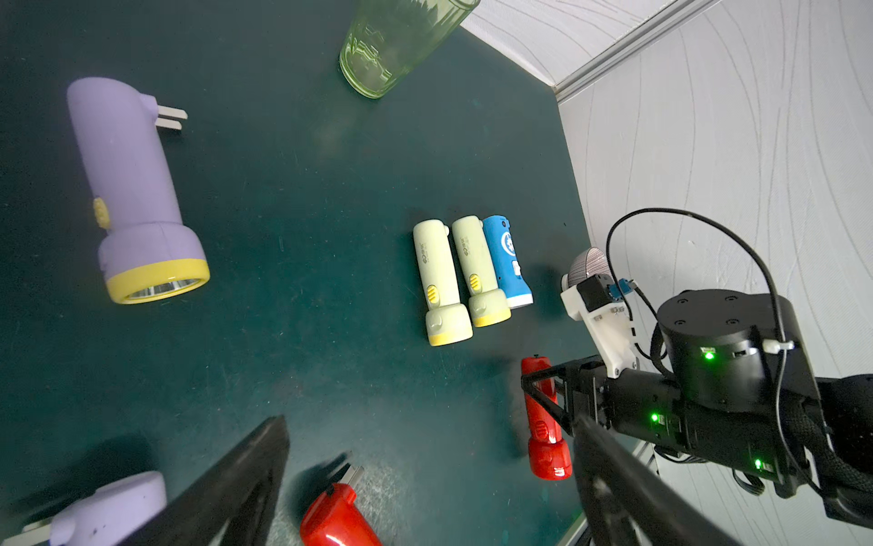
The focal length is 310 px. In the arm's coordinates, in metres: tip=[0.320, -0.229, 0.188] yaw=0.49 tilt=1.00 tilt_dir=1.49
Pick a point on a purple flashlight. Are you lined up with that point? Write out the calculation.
Purple flashlight: at (150, 255)
Where the gripper would land if lowered straight down: (277, 400)
Offset right in the image ≈ -0.085 m
Offset up in the image ≈ 0.075 m
Image right, in the arm's axes = (cos(yaw), sin(yaw)) = (cos(0.49), sin(0.49)) = (0.882, 0.471)
Image up, in the arm's axes = (-sin(yaw), cos(yaw)) = (-0.471, 0.882)
Move = offset right × image right + offset up × image up = -0.085 × (0.882, 0.471) + 0.075 × (-0.471, 0.882) = (-0.110, 0.026) m
Target = tip + move = (0.320, -0.229) + (-0.110, 0.026) = (0.210, -0.203) m
Distance to move = √((-0.110)² + 0.026²) = 0.113 m
Lined up (within 0.02 m)? 0.113 ≥ 0.02, so no
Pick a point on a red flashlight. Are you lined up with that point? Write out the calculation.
Red flashlight: at (547, 446)
Where the gripper would land if lowered straight down: (277, 400)
Offset right in the image ≈ 0.266 m
Offset up in the image ≈ -0.056 m
Image right, in the arm's axes = (cos(yaw), sin(yaw)) = (cos(0.49), sin(0.49)) = (0.882, 0.471)
Image up, in the arm's axes = (-sin(yaw), cos(yaw)) = (-0.471, 0.882)
Move = offset right × image right + offset up × image up = 0.266 × (0.882, 0.471) + (-0.056) × (-0.471, 0.882) = (0.261, 0.076) m
Target = tip + move = (0.320, -0.229) + (0.261, 0.076) = (0.581, -0.153) m
Distance to move = √(0.261² + 0.076²) = 0.272 m
Lined up (within 0.02 m)? 0.272 ≥ 0.02, so no
